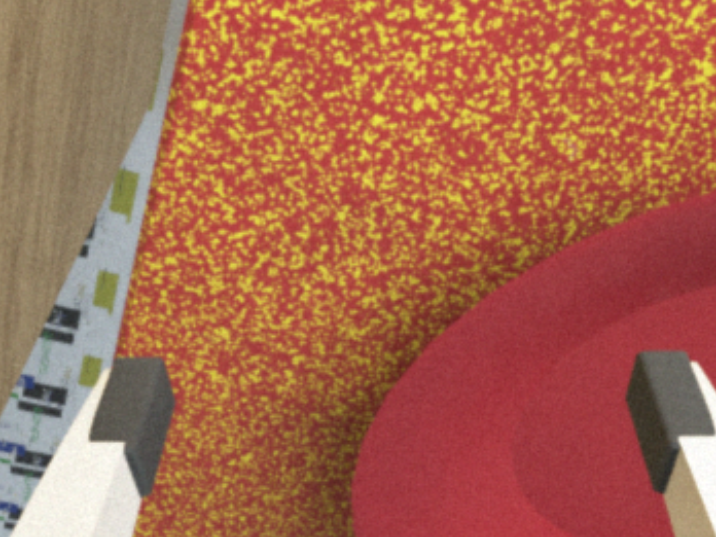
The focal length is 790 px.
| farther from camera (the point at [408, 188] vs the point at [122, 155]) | The point at [122, 155] |
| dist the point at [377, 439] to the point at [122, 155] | 31.5 in |
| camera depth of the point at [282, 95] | 6.0 in |
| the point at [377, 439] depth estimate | 7.0 in |
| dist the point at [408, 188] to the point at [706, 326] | 3.1 in |
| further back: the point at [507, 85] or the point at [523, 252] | The point at [523, 252] |
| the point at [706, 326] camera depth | 7.2 in |
